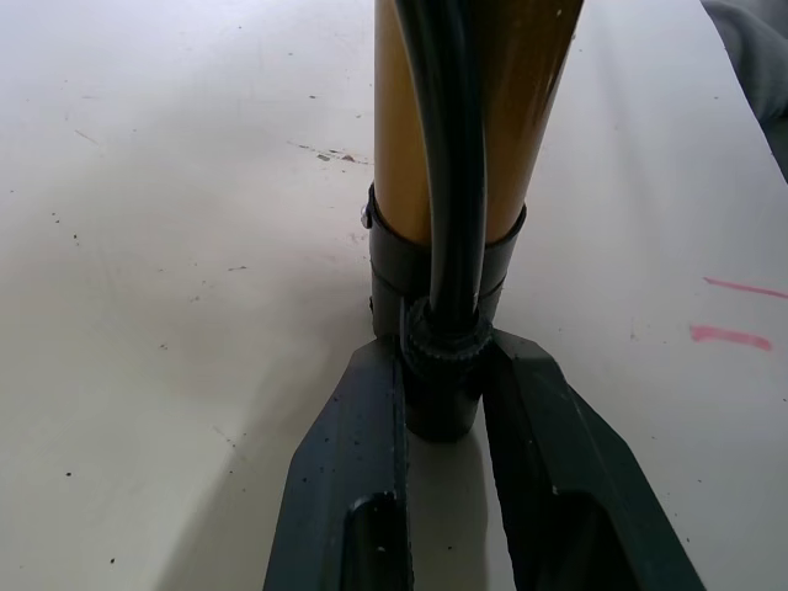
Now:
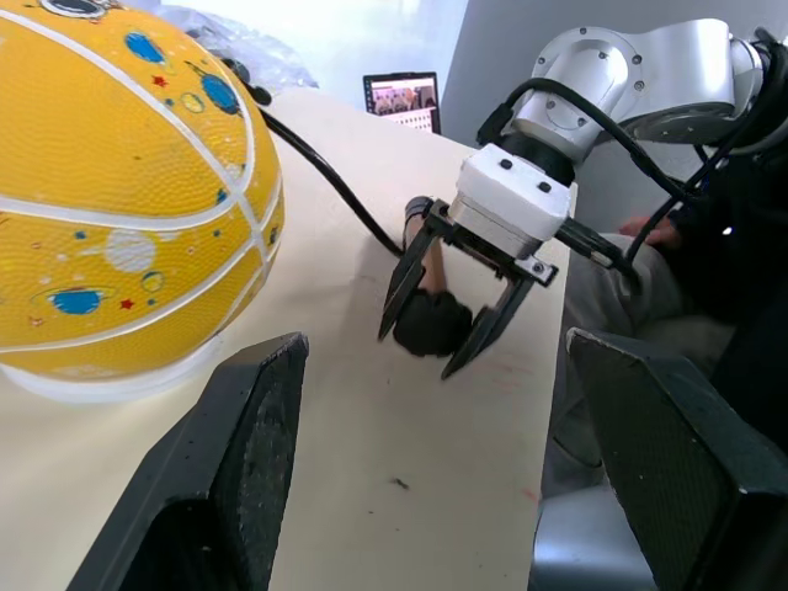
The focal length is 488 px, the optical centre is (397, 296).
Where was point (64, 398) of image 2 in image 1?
out of view
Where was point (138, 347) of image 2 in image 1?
out of view
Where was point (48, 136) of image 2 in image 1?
out of view
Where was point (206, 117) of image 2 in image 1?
out of view
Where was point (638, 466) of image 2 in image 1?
on the gripper
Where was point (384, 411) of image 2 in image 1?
out of view
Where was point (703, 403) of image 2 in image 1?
on the gripper
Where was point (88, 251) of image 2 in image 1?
out of view
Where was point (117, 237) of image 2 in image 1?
out of view
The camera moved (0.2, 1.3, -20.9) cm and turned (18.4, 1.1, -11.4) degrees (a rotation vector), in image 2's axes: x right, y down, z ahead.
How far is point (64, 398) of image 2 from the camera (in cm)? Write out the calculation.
In image 1: out of view, so can't triangulate
Depth ≈ 22.7 cm
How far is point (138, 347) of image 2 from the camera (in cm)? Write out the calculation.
In image 1: out of view, so can't triangulate
Depth ≈ 20.1 cm
